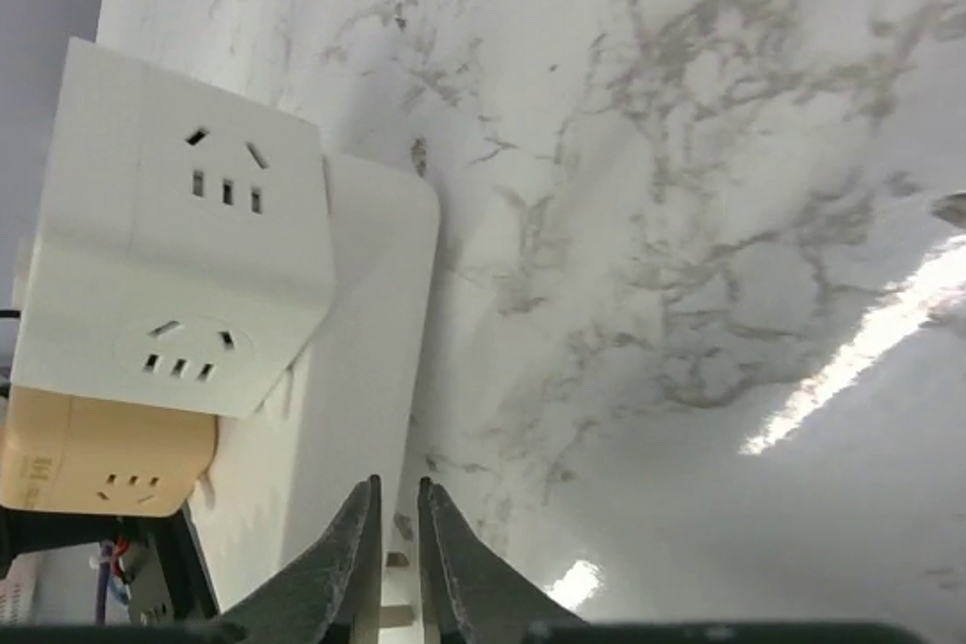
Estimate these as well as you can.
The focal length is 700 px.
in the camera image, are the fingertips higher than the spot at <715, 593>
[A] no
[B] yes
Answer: B
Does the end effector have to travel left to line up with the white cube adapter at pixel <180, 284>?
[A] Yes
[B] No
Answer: A
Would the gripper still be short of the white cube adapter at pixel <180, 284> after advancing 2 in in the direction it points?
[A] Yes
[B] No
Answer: B
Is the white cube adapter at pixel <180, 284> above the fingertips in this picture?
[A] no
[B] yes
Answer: B
